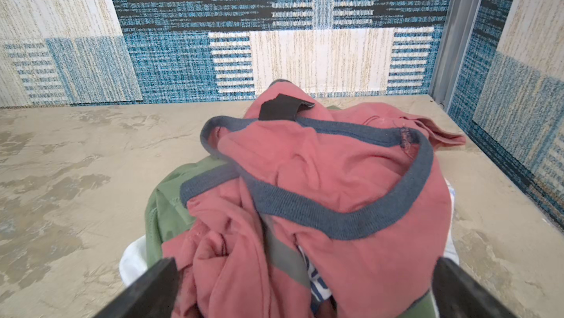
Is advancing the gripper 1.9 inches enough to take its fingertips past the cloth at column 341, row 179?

No.

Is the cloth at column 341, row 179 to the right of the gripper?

Yes.

